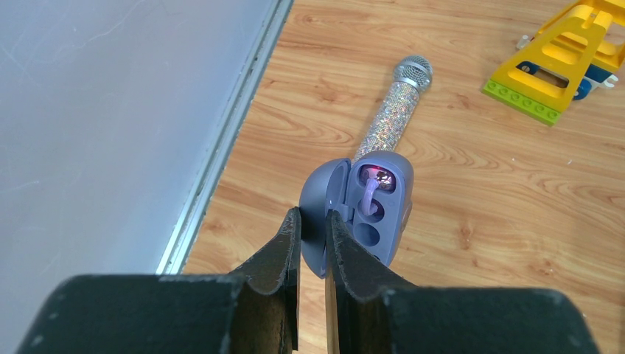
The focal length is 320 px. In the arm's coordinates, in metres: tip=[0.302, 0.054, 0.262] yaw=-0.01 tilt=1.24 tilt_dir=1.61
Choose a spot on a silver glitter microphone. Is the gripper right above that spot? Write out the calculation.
Silver glitter microphone: pixel (413, 70)
Spot straight below the gripper: (345, 265)
Error right in the image ≈ 0.093 m
Error up in the image ≈ 0.231 m
Image right, in the arm's axes = (cos(yaw), sin(yaw)) = (cos(-0.01), sin(-0.01)) = (1.000, -0.010)
Image up, in the arm's axes = (-sin(yaw), cos(yaw)) = (0.010, 1.000)
Move = error right × image right + error up × image up = 0.093 × (1.000, -0.010) + 0.231 × (0.010, 1.000) = (0.095, 0.230) m
New position = tip + move = (0.302, 0.054) + (0.095, 0.230) = (0.397, 0.284) m
Distance to move = √(0.095² + 0.230²) = 0.249 m
Lined up (within 0.02 m)? 0.249 ≥ 0.02, so no
